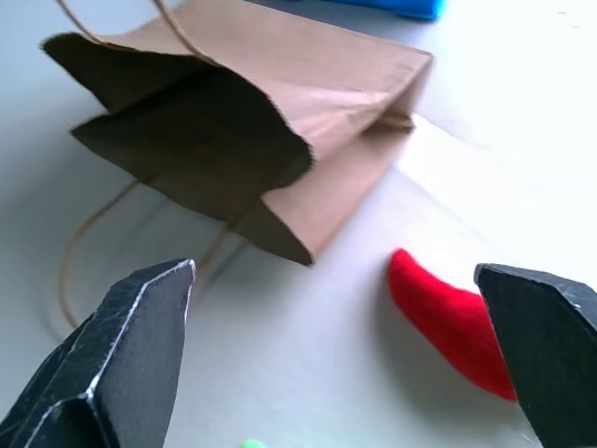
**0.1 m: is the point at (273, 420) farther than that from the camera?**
yes

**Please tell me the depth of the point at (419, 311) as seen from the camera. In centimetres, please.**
20.1 cm

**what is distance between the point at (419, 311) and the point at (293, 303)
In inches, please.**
2.3 in

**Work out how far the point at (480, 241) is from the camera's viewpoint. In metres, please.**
0.227 m

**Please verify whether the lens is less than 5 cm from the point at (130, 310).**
no

